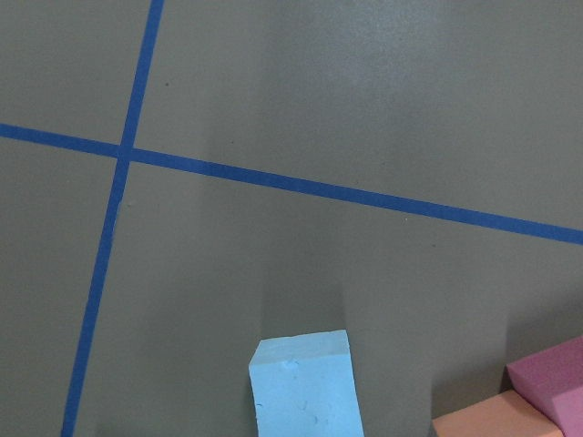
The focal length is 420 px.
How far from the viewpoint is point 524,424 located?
26.1 cm

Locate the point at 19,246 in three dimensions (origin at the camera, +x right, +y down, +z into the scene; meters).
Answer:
(-0.211, 0.023, 0.325)

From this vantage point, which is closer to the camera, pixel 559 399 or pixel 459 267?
pixel 559 399

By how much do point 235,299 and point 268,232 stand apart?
2.22 inches

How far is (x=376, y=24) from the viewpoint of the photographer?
31.5cm

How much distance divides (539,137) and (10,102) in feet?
1.32

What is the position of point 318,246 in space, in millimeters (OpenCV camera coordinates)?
(20, 22, 313)

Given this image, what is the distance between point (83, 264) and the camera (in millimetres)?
322

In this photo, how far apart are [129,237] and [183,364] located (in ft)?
0.34

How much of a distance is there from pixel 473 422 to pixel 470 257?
0.370ft

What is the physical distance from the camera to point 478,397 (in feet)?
1.00

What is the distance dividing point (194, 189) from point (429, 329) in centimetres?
20.3

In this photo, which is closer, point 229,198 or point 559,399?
point 559,399

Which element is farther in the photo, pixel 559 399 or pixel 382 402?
pixel 382 402

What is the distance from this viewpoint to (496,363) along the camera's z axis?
30.4 centimetres

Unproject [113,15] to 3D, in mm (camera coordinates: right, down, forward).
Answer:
(-139, -157, 326)

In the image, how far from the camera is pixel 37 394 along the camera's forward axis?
32.2 centimetres

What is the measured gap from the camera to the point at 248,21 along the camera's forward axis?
12.61 inches

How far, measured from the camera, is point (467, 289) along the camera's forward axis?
307 mm

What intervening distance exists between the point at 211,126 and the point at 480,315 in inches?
9.59

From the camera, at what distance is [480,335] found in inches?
12.02
